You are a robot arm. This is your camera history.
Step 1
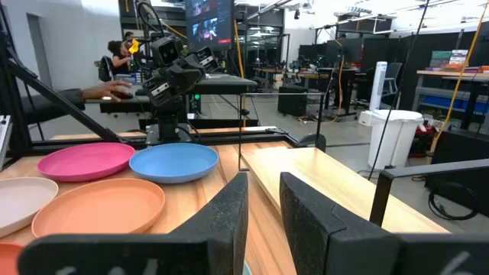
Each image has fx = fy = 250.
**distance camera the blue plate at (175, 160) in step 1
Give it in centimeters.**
About 60.5 centimeters.

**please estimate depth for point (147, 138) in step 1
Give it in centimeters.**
About 70.6 centimeters.

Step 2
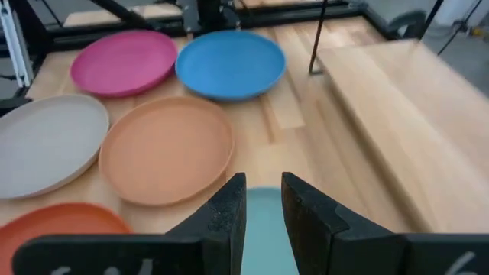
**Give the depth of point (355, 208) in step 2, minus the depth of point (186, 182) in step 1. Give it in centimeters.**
-22.3 centimeters.

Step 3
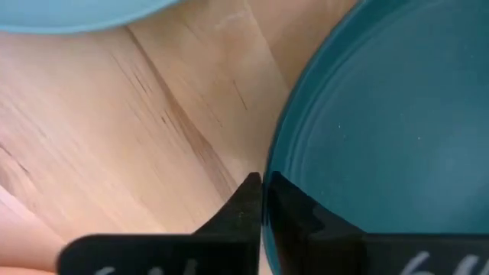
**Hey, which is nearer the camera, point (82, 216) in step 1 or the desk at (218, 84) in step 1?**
Point (82, 216) in step 1.

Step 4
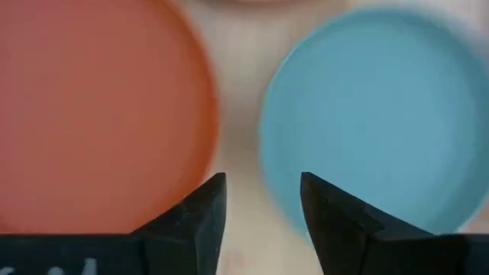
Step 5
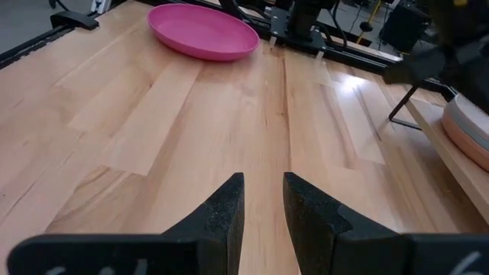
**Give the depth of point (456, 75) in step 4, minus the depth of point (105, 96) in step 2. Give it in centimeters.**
-22.2 centimeters.

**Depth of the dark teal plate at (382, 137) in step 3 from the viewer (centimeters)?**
About 12.3 centimeters.

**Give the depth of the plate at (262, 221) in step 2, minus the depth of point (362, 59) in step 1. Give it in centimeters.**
-371.9 centimeters.

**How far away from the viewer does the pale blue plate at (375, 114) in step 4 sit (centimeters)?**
About 19.8 centimeters.

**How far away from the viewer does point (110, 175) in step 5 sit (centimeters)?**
About 21.2 centimeters.

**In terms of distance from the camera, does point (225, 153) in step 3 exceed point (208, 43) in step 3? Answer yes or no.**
Yes.

